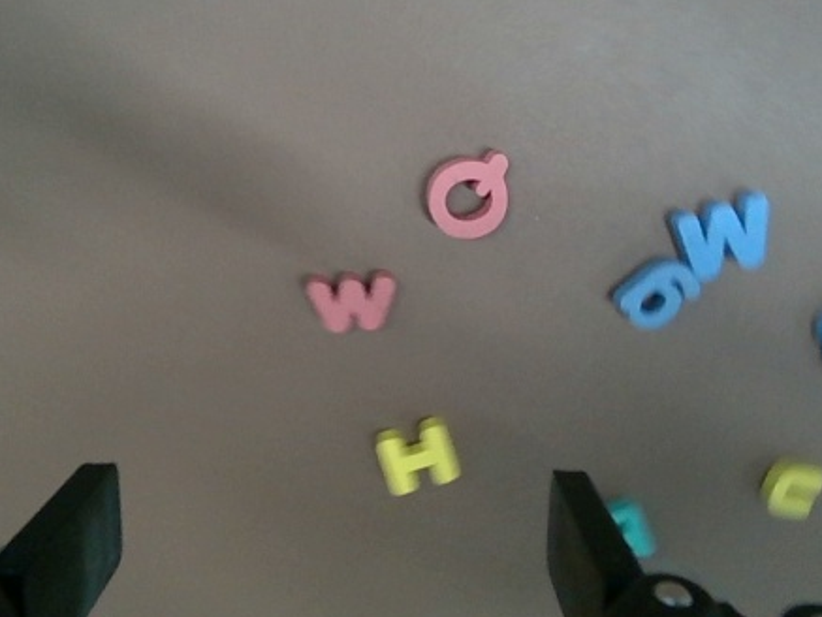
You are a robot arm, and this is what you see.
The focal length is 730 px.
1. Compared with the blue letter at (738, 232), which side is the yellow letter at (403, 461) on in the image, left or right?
Left.
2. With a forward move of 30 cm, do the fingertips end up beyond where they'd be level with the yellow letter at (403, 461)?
Yes.
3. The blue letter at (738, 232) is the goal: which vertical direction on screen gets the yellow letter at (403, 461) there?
Up.
